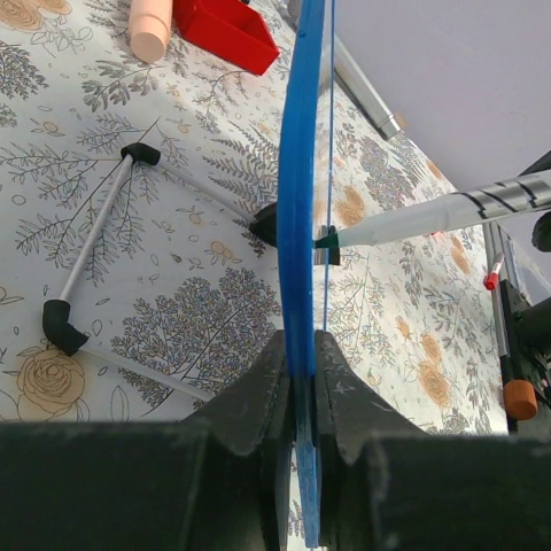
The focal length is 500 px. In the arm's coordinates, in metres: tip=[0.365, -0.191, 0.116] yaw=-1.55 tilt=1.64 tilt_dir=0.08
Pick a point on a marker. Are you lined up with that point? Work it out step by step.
Marker: pixel (534, 192)
Where the gripper would land, going straight down: (137, 464)
Error right in the image ~ 0.020 m
Error up in the image ~ 0.018 m
Image right, in the arm's axes = (cos(yaw), sin(yaw)) = (cos(-1.55), sin(-1.55)) = (0.021, -1.000)
Image up, in the arm's axes = (-sin(yaw), cos(yaw)) = (1.000, 0.021)
Move = error right * image right + error up * image up = 0.020 * (0.021, -1.000) + 0.018 * (1.000, 0.021) = (0.018, -0.020) m
Target = tip + move = (0.365, -0.191) + (0.018, -0.020) = (0.383, -0.211) m
Length of the move = sqrt(0.018**2 + (-0.020)**2) = 0.027 m
Lined up (within 0.02 m)? 0.027 >= 0.02, so no
